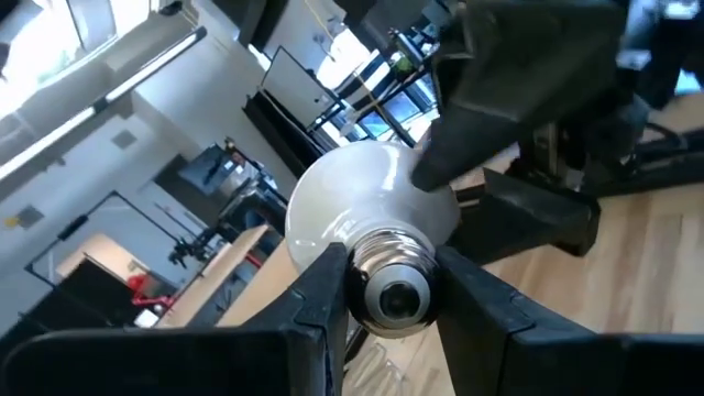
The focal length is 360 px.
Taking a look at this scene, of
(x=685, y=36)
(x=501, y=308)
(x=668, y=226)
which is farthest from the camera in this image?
(x=668, y=226)

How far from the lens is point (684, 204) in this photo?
1.225ft

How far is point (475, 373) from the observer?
0.232 feet

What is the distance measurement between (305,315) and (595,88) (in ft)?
0.43

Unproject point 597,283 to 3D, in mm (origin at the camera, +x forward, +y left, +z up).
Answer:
(386, -265, -90)

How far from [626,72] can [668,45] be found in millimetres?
33

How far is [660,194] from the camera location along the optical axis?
0.40m

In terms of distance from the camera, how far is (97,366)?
38 mm

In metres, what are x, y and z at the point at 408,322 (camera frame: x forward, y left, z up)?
(0.089, -0.013, -0.030)

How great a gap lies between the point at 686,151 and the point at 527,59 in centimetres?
40.1

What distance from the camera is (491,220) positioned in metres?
0.17

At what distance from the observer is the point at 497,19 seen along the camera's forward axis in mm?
133

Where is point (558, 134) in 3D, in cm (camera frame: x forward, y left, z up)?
(17.3, -9.9, 3.2)

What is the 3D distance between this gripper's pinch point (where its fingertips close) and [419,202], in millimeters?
32

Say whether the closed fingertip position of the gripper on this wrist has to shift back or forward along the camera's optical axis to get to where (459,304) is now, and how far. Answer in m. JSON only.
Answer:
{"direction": "back", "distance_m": 0.031}

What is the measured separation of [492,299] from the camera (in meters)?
0.07

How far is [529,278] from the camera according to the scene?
46.0 centimetres

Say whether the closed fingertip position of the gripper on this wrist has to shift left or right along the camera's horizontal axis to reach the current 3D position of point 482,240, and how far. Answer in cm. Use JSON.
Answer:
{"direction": "right", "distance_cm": 4.9}

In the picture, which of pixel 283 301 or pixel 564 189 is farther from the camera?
pixel 564 189

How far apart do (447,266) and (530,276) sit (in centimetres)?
43.3

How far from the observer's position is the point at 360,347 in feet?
2.07

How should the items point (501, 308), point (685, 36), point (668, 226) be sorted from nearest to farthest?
point (501, 308) < point (685, 36) < point (668, 226)

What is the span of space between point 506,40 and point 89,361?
5.95 inches

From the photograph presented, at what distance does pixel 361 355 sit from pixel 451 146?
0.56 meters

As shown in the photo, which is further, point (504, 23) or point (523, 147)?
point (523, 147)

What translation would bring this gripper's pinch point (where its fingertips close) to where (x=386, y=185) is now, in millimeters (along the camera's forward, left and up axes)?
(25, -2, 25)
